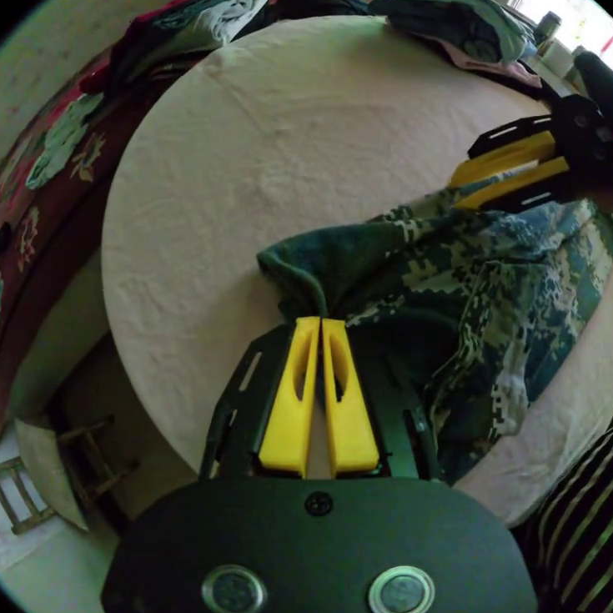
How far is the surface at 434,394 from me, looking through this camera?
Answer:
169 mm or so.
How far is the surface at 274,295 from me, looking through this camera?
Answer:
213 mm or so.
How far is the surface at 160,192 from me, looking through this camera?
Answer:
239 mm or so.
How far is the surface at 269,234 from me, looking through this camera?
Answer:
223 mm or so.
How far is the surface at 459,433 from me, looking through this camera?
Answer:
174 mm or so.
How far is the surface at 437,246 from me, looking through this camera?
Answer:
198 mm or so.
